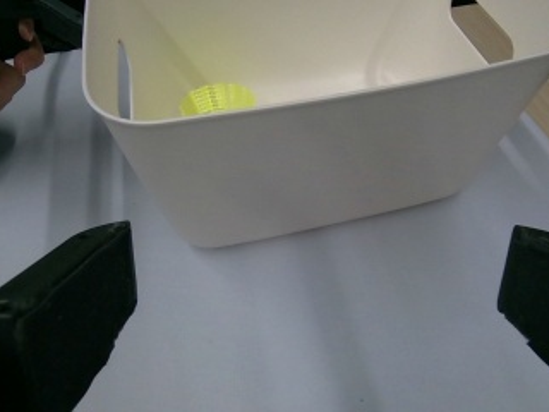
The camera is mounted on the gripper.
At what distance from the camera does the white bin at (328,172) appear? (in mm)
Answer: about 222mm
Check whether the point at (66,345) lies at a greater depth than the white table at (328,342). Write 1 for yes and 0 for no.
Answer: 0
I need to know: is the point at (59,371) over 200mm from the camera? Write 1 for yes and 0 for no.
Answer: 0
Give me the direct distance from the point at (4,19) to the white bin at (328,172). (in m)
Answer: about 0.238m
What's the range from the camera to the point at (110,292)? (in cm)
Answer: about 7.7cm
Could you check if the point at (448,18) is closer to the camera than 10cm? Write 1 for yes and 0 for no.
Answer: 0
